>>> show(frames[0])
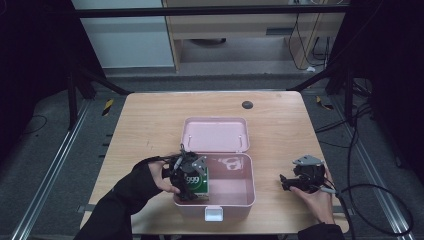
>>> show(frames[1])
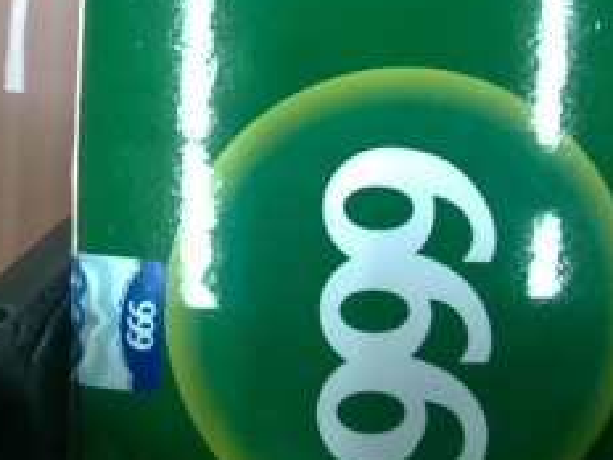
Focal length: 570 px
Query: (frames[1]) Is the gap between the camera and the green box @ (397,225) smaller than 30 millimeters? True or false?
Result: False
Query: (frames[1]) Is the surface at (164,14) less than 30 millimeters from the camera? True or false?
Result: False
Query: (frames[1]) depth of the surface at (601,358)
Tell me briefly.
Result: Depth: 72 millimeters.
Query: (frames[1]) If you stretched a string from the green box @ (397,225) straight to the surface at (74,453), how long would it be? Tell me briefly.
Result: approx 50 millimeters
